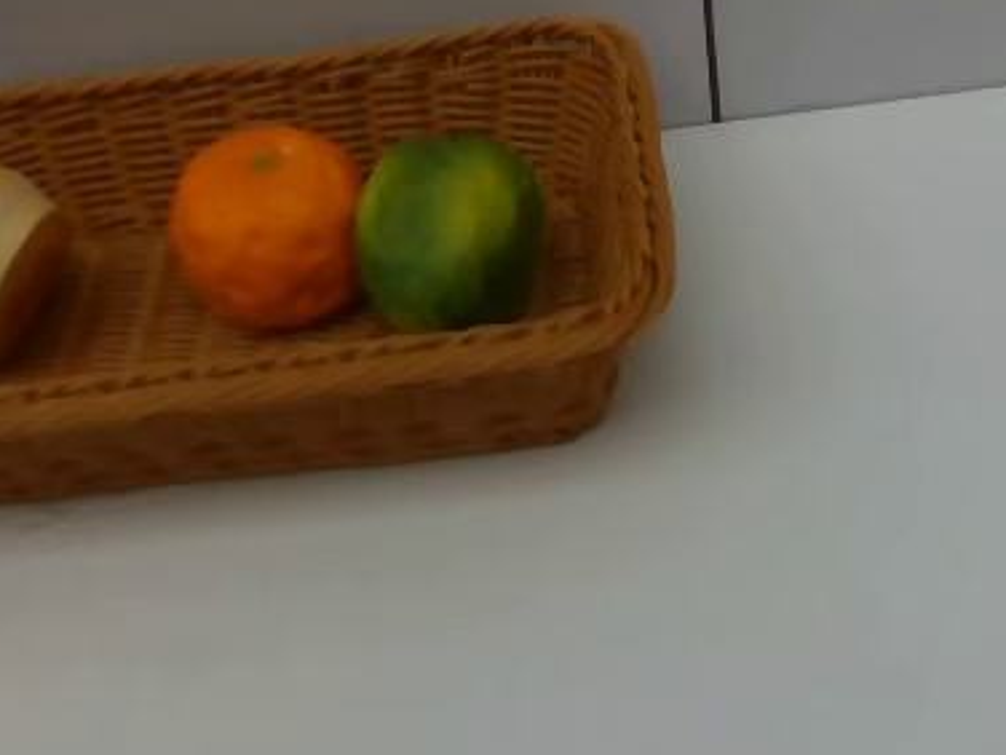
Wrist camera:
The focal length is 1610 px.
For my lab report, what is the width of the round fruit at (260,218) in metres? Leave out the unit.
0.065
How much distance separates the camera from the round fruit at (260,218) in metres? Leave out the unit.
0.566
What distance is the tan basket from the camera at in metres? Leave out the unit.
0.501
